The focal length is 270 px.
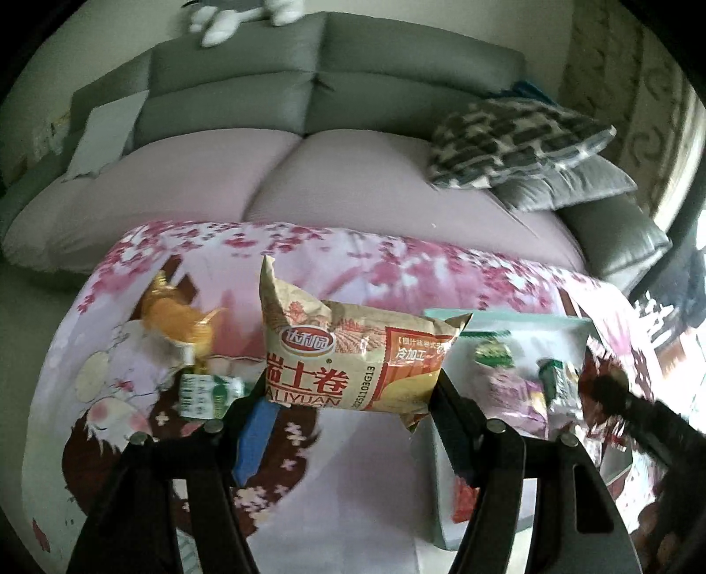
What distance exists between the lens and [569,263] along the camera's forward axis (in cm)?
43.9

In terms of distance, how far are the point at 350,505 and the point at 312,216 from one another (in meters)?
0.40

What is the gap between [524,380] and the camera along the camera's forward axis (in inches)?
8.45

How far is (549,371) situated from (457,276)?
0.577ft

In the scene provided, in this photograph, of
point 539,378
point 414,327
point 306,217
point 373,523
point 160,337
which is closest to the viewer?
point 414,327

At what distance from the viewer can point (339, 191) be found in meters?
0.46

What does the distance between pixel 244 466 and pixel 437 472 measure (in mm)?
171

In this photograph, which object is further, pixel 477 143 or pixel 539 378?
pixel 477 143

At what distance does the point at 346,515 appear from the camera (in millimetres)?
174

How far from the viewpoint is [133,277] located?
11.25 inches

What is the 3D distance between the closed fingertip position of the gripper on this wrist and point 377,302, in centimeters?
18.6

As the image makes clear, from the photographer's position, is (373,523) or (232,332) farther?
(232,332)

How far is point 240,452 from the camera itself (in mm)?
68

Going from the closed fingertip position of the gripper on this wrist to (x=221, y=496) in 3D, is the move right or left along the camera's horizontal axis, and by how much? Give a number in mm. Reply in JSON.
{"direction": "left", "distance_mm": 32}

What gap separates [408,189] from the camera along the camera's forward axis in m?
0.47

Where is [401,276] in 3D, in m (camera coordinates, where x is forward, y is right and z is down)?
(0.339, 0.063, -0.035)

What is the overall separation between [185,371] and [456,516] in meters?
0.28

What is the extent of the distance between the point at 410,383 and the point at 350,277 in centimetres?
24.0

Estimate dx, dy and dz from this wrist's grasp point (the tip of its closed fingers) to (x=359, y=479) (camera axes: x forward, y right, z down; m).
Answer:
(0.064, 0.007, 0.113)

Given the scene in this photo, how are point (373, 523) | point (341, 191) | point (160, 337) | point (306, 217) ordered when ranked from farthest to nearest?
point (341, 191) → point (306, 217) → point (160, 337) → point (373, 523)

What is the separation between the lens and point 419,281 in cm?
33.7

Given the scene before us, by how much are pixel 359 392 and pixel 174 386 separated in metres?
0.23

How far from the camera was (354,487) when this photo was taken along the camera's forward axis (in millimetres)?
190

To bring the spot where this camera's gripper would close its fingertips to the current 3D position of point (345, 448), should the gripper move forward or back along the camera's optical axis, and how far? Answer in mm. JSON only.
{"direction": "forward", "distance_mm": 80}

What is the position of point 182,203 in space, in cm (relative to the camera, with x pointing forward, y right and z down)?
(44.6, -34.6, -20.5)

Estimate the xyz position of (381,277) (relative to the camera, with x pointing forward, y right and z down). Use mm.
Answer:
(335, 37, -34)

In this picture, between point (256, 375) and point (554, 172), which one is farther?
point (554, 172)
